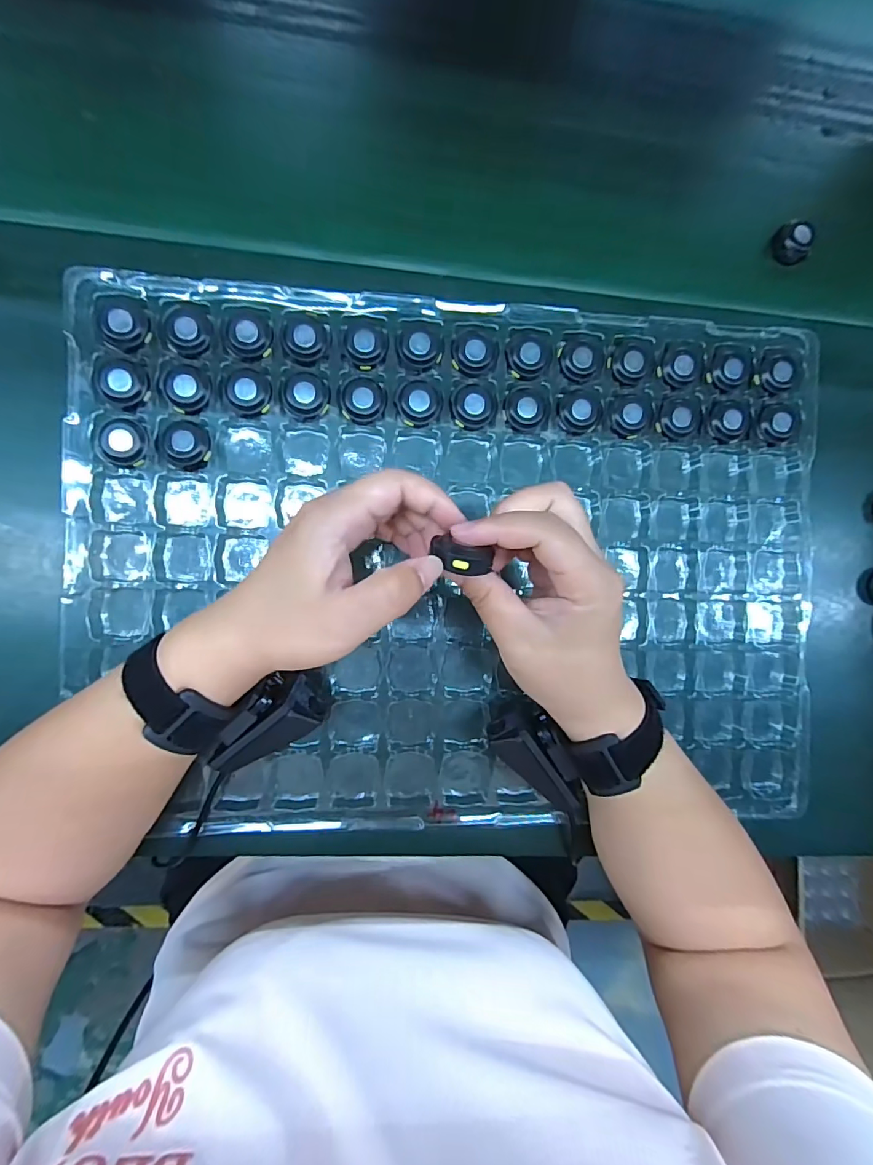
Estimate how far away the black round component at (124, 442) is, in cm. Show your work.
Edge pixels: (96, 442), (146, 442)
Actual size ~ 3.2 cm
Apparent size = 146 - 96 = 50 px
Focal length ~ 470 px
Distance from the camera = focal length * actual size / apparent size = 470 * 3.2 / 50 = 30.1 cm
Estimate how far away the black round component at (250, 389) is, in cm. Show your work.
Edge pixels: (246, 367), (246, 417)
Actual size ~ 3.2 cm
Apparent size = 417 - 367 = 50 px
Distance from the camera = focal length * actual size / apparent size = 470 * 3.2 / 50 = 30.1 cm
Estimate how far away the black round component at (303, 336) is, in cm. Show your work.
Edge pixels: (306, 313), (306, 365)
Actual size ~ 3.4 cm
Apparent size = 365 - 313 = 52 px
Distance from the camera = focal length * actual size / apparent size = 470 * 3.4 / 52 = 30.7 cm
